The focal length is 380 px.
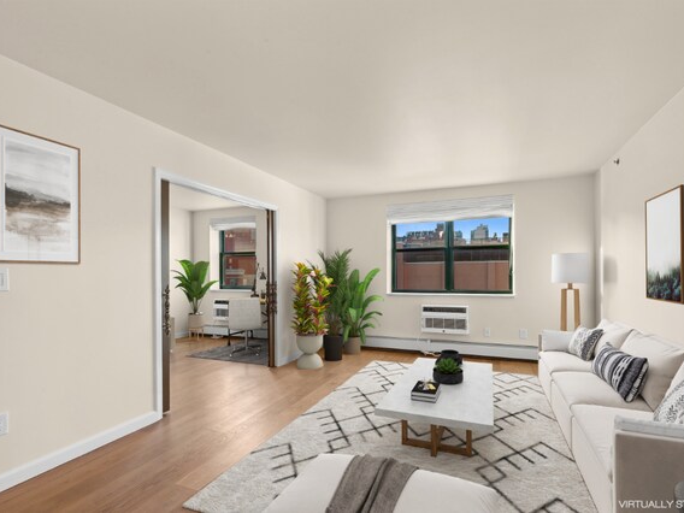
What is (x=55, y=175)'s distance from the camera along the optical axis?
2473 millimetres

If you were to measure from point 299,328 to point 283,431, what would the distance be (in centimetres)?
215

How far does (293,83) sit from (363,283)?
3762mm

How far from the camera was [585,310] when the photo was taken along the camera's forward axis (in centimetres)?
507

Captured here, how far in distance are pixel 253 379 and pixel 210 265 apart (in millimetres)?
3792

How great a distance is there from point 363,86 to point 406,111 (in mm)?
552

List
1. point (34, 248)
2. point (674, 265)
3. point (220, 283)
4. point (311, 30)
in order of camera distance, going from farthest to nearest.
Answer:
1. point (220, 283)
2. point (674, 265)
3. point (34, 248)
4. point (311, 30)

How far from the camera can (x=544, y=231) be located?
5301 mm

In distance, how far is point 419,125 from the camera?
3.29 m

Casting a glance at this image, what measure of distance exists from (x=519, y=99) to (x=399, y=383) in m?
2.35

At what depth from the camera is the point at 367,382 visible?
4252mm

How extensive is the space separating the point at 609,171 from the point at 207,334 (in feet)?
22.4

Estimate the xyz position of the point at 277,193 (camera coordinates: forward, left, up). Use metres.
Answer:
(5.11, 0.87, 0.85)

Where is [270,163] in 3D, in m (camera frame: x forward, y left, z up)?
(4.39, 0.83, 1.08)

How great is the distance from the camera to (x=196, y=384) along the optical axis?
4.25 meters

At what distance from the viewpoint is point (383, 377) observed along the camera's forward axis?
4.44 metres

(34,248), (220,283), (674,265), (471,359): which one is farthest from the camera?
(220,283)

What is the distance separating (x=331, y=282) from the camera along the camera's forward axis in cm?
563

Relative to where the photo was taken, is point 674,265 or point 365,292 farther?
point 365,292

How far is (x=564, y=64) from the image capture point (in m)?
2.33

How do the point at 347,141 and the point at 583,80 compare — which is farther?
the point at 347,141

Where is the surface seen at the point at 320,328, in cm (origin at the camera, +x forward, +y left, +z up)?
(507, 28, -96)
